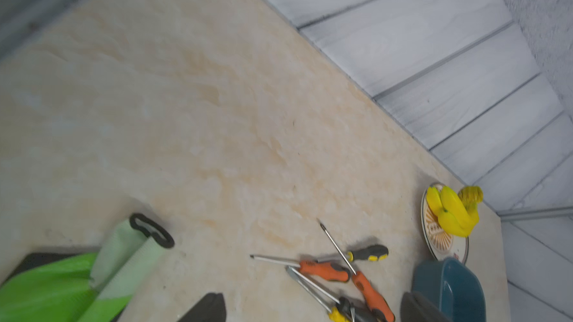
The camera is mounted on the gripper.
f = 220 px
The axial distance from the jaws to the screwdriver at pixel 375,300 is 16.2 cm.
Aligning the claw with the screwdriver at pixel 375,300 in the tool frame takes 11.1 cm to the right and 23.7 cm down.
